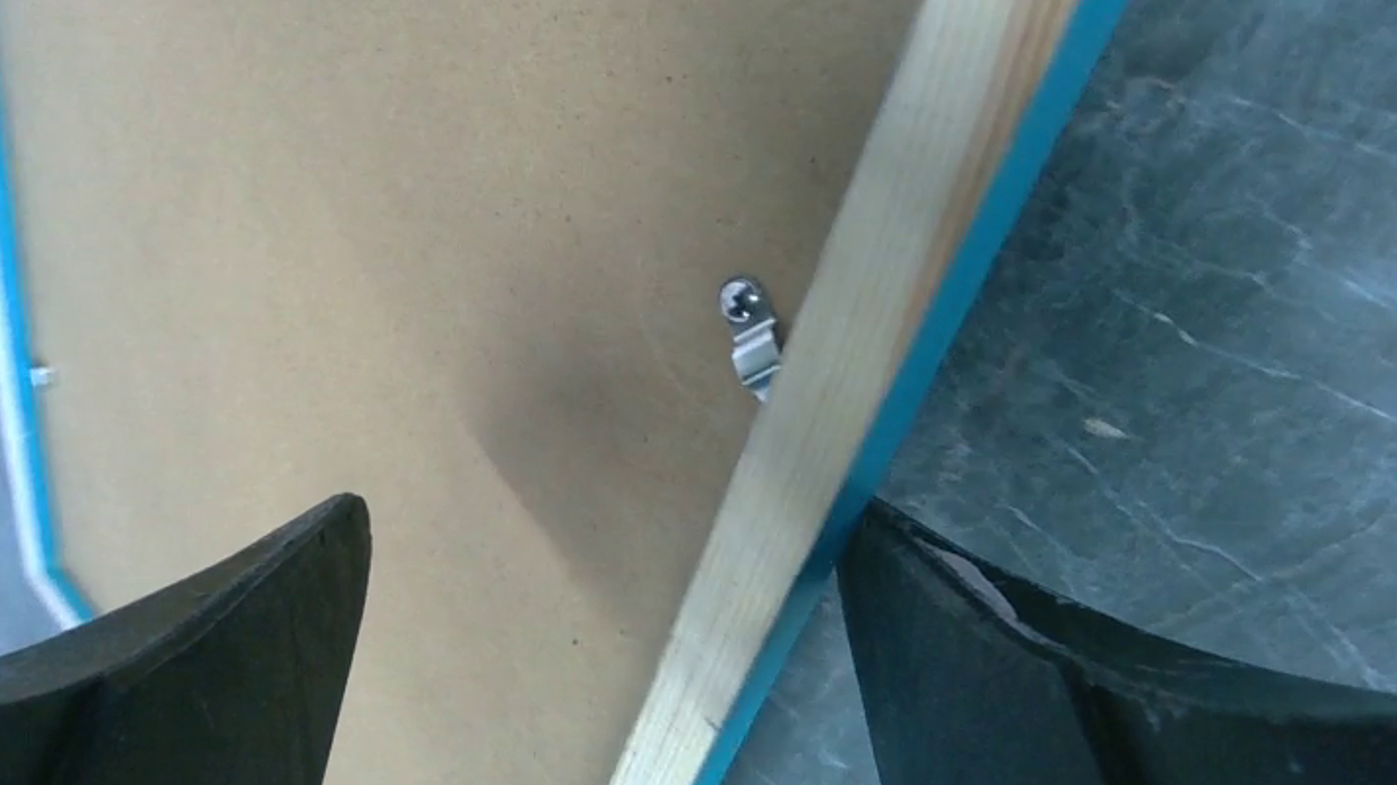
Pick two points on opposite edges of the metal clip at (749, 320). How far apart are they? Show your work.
Physical size ≈ 2.4 cm
Opposite edges: (740, 277), (766, 392)
Size in the image = √((766 - 740)² + (392 - 277)²) = 118 px
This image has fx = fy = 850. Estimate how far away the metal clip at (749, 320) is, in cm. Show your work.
Depth = focal length × physical size / size in the image = 850 × 2.4 / 118 = 17.3 cm
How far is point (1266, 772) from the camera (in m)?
0.051
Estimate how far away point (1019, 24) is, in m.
0.133
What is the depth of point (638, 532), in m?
0.202
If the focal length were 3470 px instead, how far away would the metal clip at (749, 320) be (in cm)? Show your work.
Depth = focal length × physical size / size in the image = 3470 × 2.4 / 118 = 70.6 cm
